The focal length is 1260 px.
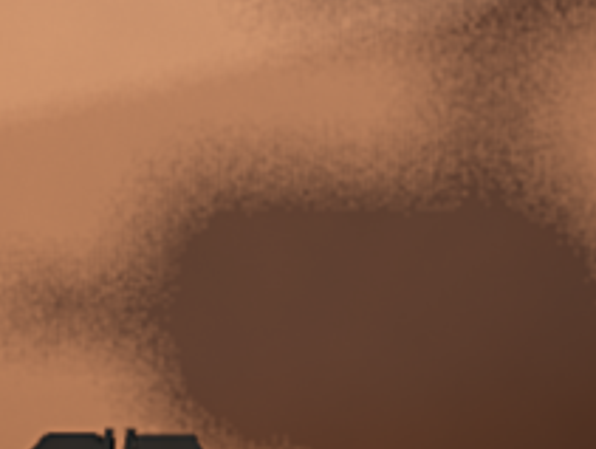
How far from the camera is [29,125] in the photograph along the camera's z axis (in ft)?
0.786

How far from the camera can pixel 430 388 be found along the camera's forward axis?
260mm

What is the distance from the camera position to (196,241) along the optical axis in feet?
0.814

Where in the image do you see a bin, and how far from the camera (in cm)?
(278, 196), 24.4 cm

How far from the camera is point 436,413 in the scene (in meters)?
0.262

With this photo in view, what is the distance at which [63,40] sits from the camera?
0.764 ft

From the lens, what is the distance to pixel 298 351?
0.843 feet
